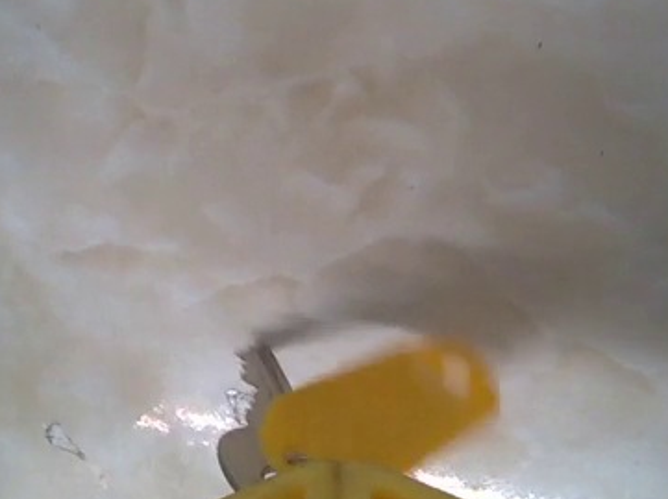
Query: i need the depth for the key seen at (380,407)
Result: 14.7 centimetres
Query: What distance is the spot at (470,185) from the camera at?
Result: 13.5 centimetres
Query: Could you check if the spot at (200,265) is closer to the camera than 9 centimetres?
Result: no
Query: Tell me which of the spot at (21,265) and the spot at (587,413) sits nearer to the lens.
Result: the spot at (587,413)
Query: Guess how far the spot at (104,228) is from the lens.
Result: 16.3 centimetres
Query: Tell me the distance between the camera and the spot at (239,475).
Result: 16.0 centimetres
Query: What's the depth to the spot at (156,67)?
Result: 15.3 centimetres
